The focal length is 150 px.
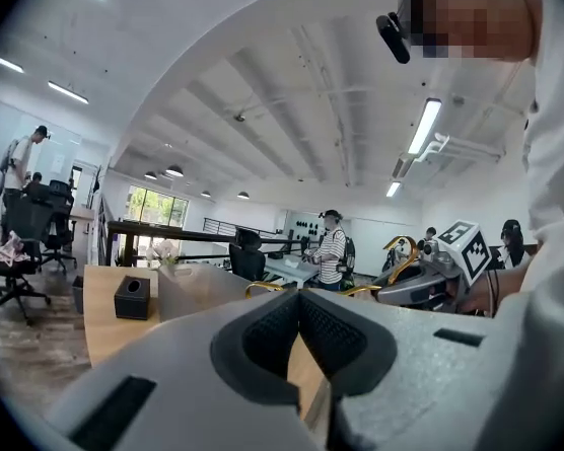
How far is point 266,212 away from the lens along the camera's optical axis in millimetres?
6376

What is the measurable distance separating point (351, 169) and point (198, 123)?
4.748m

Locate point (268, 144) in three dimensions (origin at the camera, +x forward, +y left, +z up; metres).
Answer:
(4.490, 0.462, 2.577)

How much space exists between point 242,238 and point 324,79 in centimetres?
232.8

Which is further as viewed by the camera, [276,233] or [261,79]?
[276,233]

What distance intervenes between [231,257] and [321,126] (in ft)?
10.810

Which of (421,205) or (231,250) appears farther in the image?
(421,205)

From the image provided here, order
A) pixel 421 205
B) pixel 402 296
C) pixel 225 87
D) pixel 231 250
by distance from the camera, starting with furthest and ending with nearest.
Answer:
pixel 421 205
pixel 225 87
pixel 231 250
pixel 402 296

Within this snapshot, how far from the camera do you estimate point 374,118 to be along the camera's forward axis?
2143 millimetres

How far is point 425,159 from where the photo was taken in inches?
75.77

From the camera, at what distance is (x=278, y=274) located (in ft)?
5.338

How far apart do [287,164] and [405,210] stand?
4.826 meters

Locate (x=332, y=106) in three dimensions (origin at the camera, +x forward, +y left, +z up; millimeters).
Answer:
(2014, -798, 1944)

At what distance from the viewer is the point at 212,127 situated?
3.681 metres

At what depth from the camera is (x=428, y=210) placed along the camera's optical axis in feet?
12.698

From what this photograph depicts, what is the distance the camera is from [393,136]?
239.4 cm

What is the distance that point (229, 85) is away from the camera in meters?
2.280

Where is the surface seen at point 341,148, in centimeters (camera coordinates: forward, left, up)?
(316.9, -137.8, 180.9)

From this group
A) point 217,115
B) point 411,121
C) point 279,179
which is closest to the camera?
point 411,121

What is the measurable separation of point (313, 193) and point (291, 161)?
158.1 cm

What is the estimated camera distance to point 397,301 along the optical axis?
17.5 cm

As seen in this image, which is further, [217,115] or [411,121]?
[217,115]

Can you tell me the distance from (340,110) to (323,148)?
167.0 centimetres
